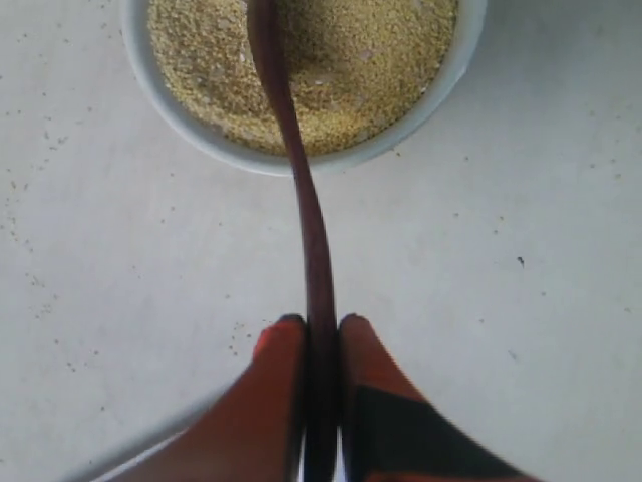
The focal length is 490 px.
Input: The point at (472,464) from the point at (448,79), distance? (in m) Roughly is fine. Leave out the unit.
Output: 0.13
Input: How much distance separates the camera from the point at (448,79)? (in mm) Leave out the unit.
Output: 161
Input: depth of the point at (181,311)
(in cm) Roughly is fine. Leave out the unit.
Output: 22
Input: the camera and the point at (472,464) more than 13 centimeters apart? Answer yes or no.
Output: no
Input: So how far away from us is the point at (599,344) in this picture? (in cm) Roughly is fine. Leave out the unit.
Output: 20
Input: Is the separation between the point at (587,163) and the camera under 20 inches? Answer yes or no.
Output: yes
